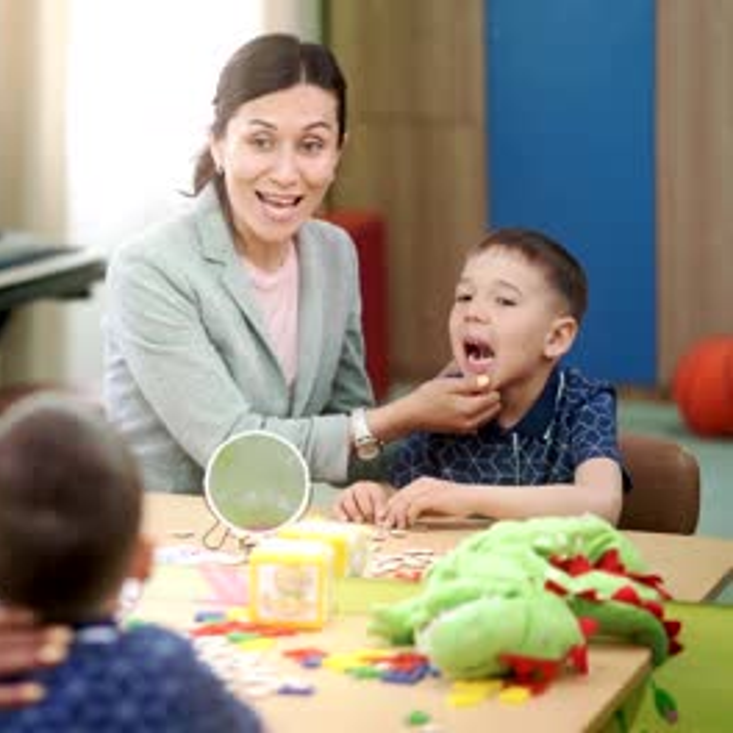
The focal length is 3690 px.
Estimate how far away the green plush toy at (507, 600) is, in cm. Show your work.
Endpoints: (370, 629), (664, 583)
Real size ≈ 29.2 cm
Apparent size = √((664 − 370)² + (629 − 583)²) = 298 px
Depth = focal length × real size ÷ apparent size = 3690 × 29.2 ÷ 298 = 361.6 cm
